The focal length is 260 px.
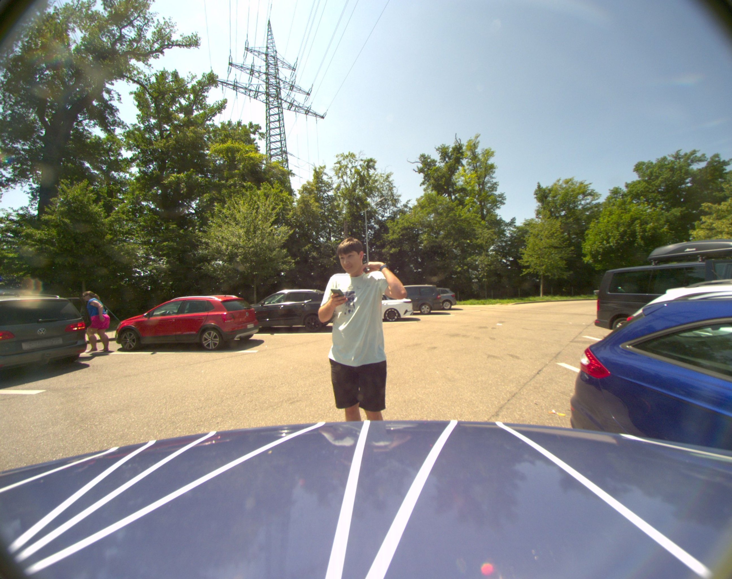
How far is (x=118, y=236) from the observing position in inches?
501

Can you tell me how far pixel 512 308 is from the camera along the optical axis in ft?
58.5

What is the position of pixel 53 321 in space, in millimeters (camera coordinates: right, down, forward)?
(-6838, 634, 5593)

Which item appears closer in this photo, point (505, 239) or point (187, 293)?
point (187, 293)

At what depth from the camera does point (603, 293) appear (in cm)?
704

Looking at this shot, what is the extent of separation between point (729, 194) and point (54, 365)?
28.2 meters

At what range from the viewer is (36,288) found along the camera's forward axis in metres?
15.3

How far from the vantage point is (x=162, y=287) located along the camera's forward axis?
20.0m

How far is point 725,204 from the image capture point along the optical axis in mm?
13726

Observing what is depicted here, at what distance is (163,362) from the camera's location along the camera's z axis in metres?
6.40

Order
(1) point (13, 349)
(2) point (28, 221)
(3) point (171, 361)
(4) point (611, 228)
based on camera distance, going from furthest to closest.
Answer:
(4) point (611, 228) > (2) point (28, 221) > (3) point (171, 361) > (1) point (13, 349)

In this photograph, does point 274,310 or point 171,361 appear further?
point 274,310

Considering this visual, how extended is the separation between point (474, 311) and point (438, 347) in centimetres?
1080

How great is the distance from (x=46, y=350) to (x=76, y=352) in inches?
18.1

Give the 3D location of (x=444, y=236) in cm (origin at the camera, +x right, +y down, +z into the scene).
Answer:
(810, -584, 2712)

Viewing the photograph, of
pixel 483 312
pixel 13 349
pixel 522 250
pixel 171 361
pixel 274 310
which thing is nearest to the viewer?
pixel 13 349

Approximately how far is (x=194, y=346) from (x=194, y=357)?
0.29m

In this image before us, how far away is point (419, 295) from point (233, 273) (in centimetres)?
1155

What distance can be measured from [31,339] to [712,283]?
1249cm

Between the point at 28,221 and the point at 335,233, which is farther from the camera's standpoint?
the point at 335,233

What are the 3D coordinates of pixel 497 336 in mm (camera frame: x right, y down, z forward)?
(4306, 1444, 8517)

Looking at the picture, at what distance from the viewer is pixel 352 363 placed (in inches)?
76.0

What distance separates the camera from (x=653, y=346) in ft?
5.01
